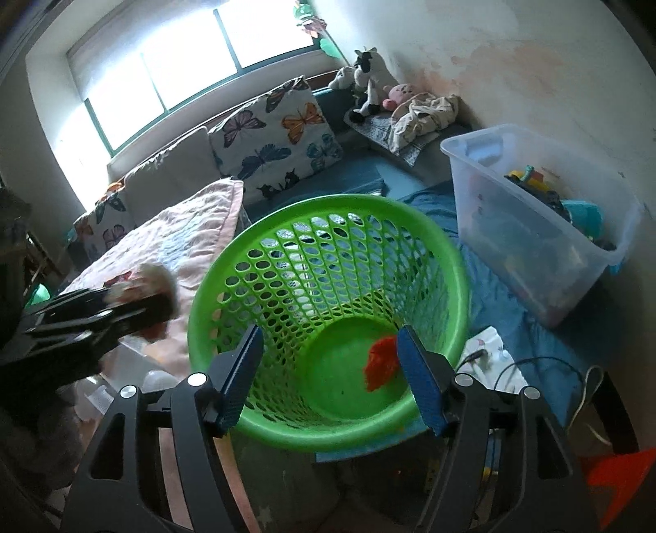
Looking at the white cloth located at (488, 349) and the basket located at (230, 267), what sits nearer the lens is the basket.
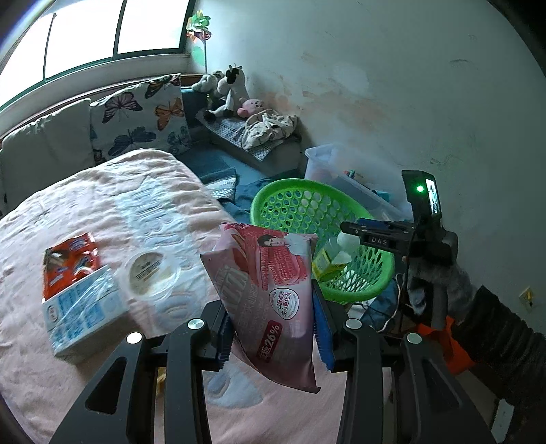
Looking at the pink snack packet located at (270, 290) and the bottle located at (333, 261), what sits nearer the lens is the pink snack packet.
